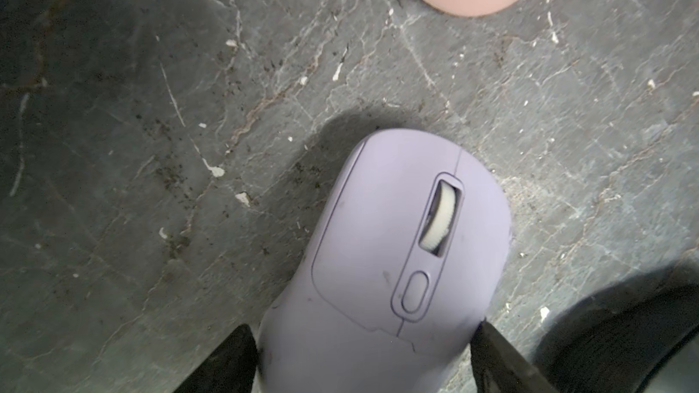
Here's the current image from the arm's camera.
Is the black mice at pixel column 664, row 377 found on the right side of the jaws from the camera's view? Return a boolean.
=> True
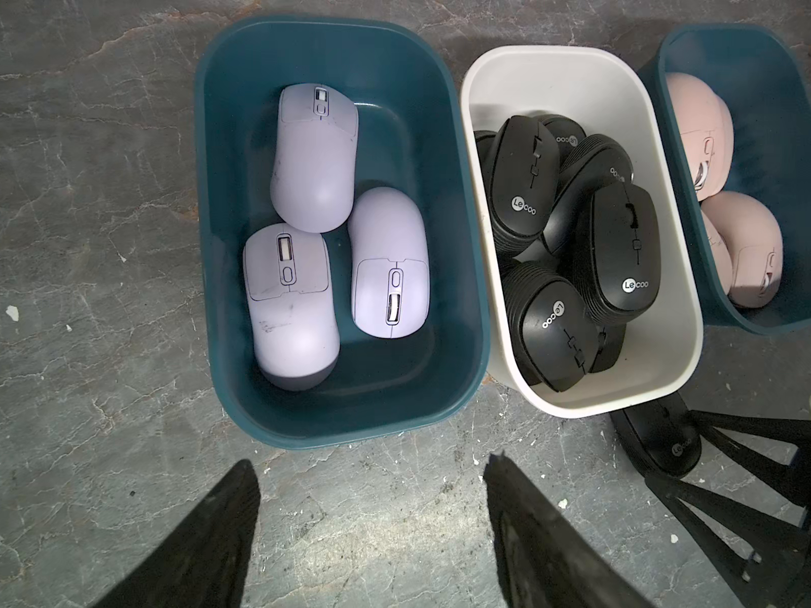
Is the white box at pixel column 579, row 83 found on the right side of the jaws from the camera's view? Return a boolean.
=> True
